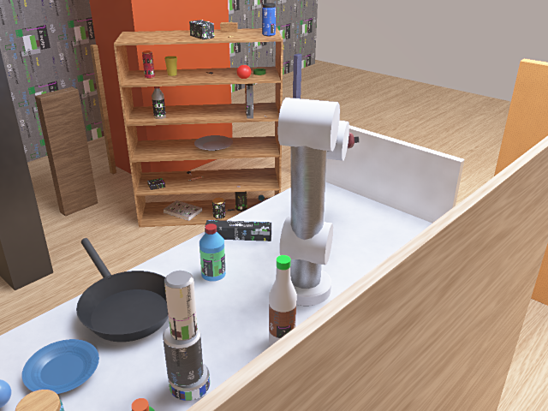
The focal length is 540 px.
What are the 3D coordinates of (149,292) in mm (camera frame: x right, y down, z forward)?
(-322, 225, 1378)

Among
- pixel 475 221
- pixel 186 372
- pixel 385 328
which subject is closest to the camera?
pixel 385 328

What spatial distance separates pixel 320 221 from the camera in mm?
1263

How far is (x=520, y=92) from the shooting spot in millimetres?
2256

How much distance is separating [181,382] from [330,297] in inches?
18.43

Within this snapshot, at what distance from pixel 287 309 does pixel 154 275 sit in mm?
412

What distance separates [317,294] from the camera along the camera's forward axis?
1333 millimetres

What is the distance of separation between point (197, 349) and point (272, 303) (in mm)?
195

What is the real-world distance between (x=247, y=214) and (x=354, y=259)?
39.7cm

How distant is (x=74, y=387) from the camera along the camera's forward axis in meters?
1.086

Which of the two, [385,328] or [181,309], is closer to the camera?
[385,328]

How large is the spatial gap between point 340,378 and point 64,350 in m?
0.710

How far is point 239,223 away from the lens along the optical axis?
1.605 metres

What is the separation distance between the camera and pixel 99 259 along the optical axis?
1.415 metres

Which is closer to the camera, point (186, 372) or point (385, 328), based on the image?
point (385, 328)

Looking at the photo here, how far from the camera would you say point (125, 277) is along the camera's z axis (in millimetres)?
1385

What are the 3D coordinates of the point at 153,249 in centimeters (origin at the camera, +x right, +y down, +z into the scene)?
(-65.1, 23.9, 288.9)

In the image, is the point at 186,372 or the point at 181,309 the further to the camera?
the point at 186,372

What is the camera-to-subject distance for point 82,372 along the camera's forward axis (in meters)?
1.135

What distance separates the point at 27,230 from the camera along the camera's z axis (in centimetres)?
250.7

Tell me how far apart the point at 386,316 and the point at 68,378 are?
2.326 ft

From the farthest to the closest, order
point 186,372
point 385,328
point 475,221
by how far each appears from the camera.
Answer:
point 186,372, point 475,221, point 385,328

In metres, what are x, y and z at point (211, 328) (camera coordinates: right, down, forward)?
(-0.149, 0.291, 1.270)
